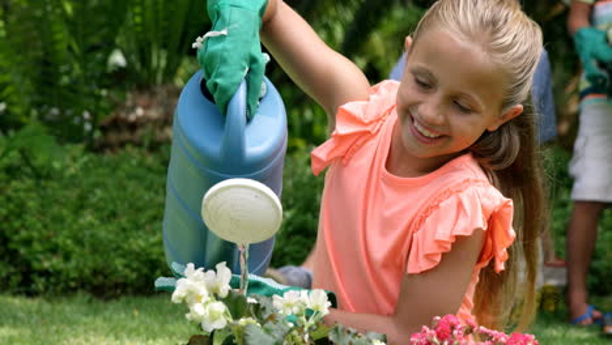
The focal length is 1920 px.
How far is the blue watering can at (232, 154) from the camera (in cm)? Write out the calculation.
Edge pixels: (202, 71), (180, 265)
Real size ≈ 24.1 cm
Size in pixels = √((202 - 180)² + (265 - 71)²) = 195 px
Depth = focal length · real size / size in pixels = 1920 · 24.1 / 195 = 237.3 cm
